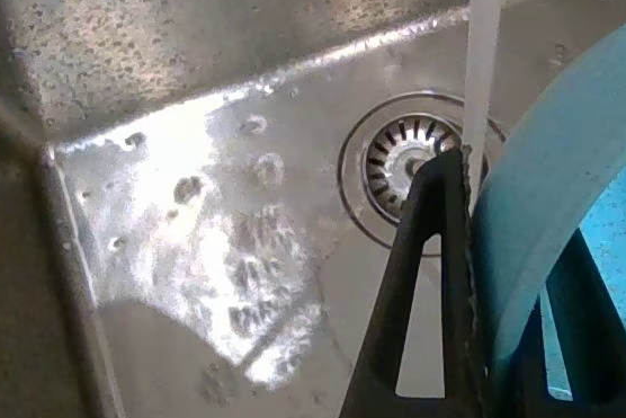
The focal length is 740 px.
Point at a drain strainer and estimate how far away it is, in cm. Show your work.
Position in the image: (404, 134)
Endpoints: (350, 215), (438, 94)
Size in pixels = √((438 − 350)² + (215 − 94)²) = 150 px
Real size ≈ 10.5 cm
Depth = focal length × real size ÷ size in pixels = 740 × 10.5 ÷ 150 = 51.8 cm
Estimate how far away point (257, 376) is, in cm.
43.8
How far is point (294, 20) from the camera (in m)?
0.462
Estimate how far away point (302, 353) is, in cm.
44.5
